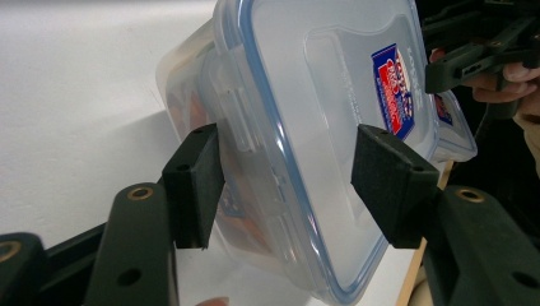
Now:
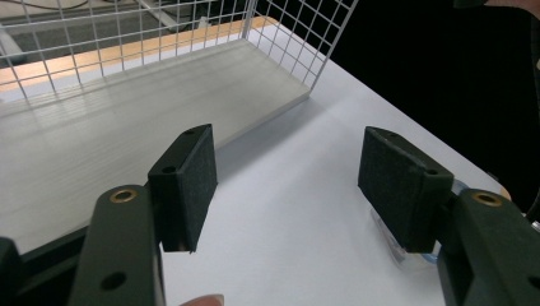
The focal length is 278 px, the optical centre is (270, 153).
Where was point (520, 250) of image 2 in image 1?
on the gripper
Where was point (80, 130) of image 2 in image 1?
out of view
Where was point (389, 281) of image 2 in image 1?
hidden
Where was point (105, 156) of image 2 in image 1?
out of view
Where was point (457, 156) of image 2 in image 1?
hidden
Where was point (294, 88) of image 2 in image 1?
out of view
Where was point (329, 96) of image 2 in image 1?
out of view
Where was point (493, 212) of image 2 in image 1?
on the gripper
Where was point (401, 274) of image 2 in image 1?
hidden
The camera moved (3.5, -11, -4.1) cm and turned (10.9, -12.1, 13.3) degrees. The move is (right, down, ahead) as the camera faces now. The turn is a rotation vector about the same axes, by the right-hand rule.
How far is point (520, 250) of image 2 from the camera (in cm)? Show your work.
Match in image 1: it moves with the camera, so can't triangulate
Estimated depth ≈ 5.4 cm
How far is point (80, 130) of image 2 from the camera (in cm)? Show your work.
Match in image 1: out of view, so can't triangulate
Estimated depth ≈ 26.8 cm
